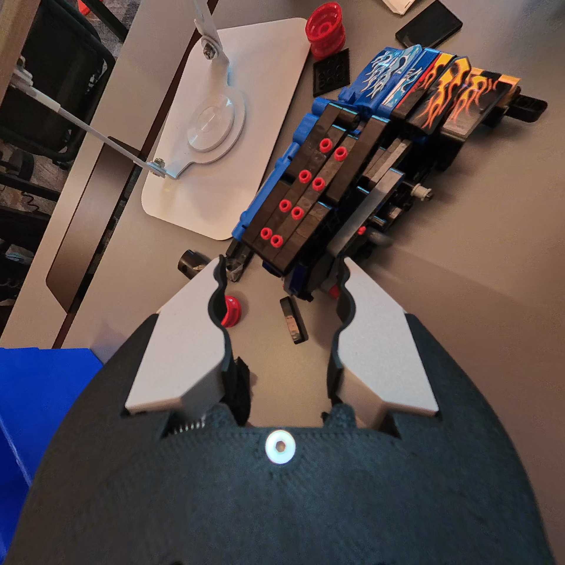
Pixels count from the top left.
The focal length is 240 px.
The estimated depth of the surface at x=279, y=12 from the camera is 244 mm.
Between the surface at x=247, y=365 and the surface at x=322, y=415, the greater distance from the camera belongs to the surface at x=247, y=365.
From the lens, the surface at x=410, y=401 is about 61 mm away.
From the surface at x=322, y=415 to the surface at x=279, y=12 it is 386 mm.
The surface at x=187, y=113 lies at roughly 280 mm from the camera.
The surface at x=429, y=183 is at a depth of 169 mm.
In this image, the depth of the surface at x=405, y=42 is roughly 185 mm.
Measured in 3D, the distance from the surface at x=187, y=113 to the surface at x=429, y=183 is 277 mm.
